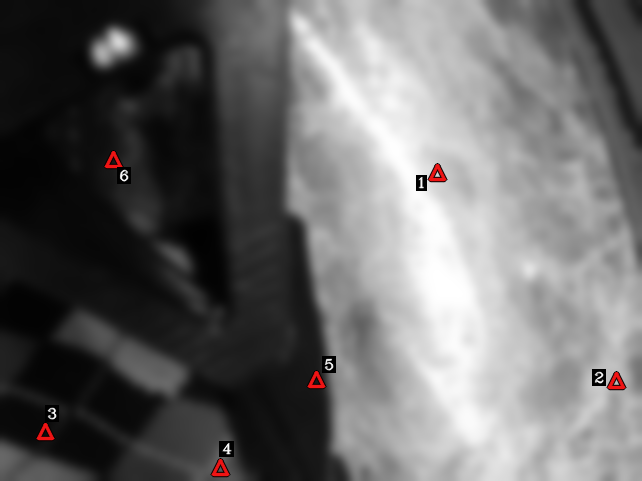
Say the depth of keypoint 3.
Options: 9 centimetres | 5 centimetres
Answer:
9 centimetres
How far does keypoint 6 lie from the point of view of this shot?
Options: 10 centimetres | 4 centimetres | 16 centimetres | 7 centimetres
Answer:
10 centimetres
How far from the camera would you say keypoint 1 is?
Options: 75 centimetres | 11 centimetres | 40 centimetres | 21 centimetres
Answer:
11 centimetres
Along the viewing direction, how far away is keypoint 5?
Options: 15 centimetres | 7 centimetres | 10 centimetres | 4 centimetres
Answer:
10 centimetres
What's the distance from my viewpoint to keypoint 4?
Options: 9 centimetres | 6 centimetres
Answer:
9 centimetres
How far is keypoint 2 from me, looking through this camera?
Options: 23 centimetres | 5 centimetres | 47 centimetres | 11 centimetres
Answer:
11 centimetres
